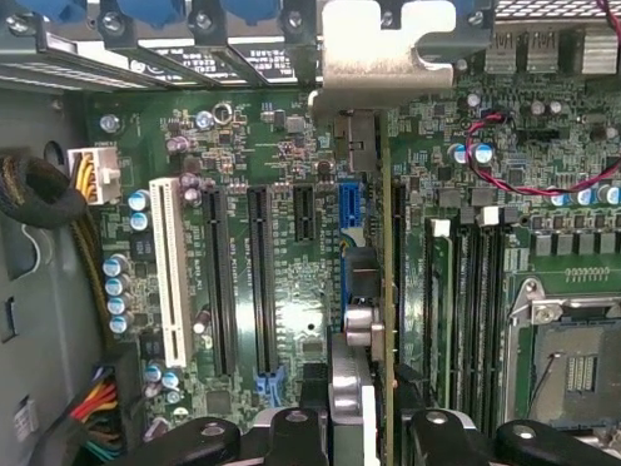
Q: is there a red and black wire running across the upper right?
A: yes, there is
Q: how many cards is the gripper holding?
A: It's holding one card.
Q: How far away from the viewer does the motherboard at column 287, row 295 sit? Report lengths in cm.
A: 23.6 cm
Q: How much extra distance from the camera does the point at column 523, row 114 have compared with the point at column 463, row 425? Report lengths in cm.
A: 10.8 cm
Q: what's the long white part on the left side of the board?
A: a PCI expansion slot
